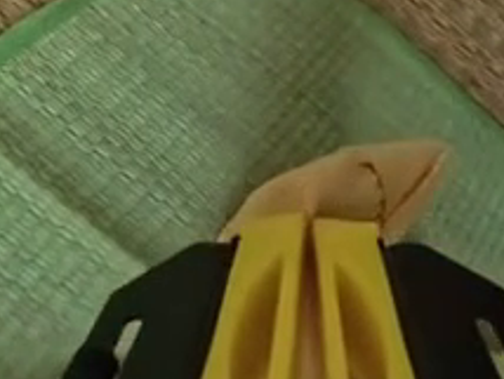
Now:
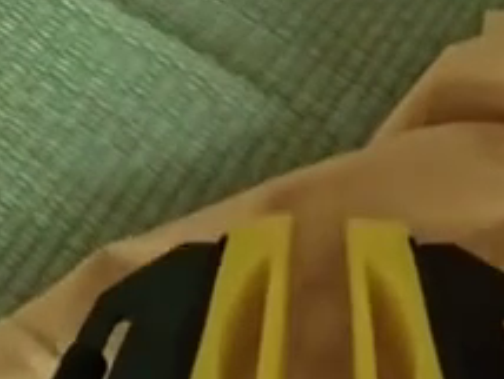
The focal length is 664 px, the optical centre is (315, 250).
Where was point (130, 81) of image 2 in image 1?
[61, 275]
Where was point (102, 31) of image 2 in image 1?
[38, 219]
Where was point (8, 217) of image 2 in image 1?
out of view
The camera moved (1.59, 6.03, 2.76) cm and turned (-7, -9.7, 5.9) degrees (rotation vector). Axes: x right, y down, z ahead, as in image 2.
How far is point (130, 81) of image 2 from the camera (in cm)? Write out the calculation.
Same point in image 1: (61, 275)
Lens distortion: too large to triangulate
Estimated depth ≈ 28.9 cm
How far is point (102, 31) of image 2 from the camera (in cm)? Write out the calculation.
Same point in image 1: (38, 219)
Lens distortion: too large to triangulate
Estimated depth ≈ 29.2 cm
